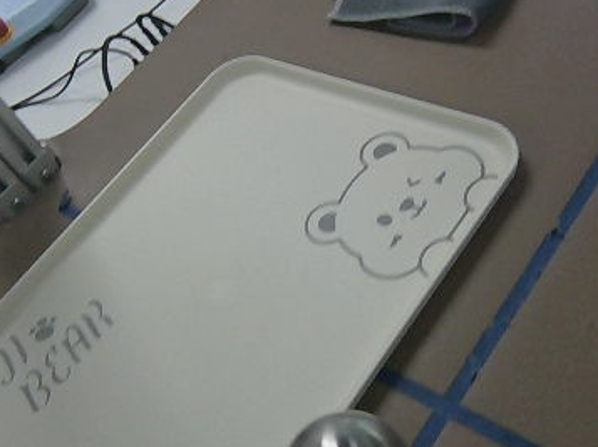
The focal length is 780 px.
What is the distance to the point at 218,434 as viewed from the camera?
44.4 cm

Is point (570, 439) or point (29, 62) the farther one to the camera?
point (29, 62)

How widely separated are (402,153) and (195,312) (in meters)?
0.176

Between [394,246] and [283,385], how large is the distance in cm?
11.1

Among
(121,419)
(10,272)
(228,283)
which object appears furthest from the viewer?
(10,272)

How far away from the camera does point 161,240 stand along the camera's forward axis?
21.68 inches

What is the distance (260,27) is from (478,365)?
0.373 metres

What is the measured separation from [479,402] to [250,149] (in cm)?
26.2

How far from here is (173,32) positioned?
2.315 feet

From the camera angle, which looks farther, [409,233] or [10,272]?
[10,272]

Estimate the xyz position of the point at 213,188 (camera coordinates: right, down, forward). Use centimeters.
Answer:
(-6.2, -2.6, 56.6)

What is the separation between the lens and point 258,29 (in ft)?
2.195

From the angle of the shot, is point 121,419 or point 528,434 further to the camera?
point 121,419

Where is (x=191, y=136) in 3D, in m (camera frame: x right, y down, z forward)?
(-0.084, -0.068, 0.608)

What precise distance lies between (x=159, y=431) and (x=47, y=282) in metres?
0.163

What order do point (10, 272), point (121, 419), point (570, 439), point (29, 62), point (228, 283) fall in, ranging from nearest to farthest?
point (570, 439) → point (121, 419) → point (228, 283) → point (10, 272) → point (29, 62)

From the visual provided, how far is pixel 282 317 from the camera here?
0.479 metres

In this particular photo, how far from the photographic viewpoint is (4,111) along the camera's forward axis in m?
0.582

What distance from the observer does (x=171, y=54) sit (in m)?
0.686

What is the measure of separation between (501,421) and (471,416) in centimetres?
1.6

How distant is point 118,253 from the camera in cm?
55.6

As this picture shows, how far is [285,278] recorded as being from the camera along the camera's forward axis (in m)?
0.497

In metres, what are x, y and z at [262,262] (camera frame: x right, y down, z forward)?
(-0.024, 0.025, 0.511)
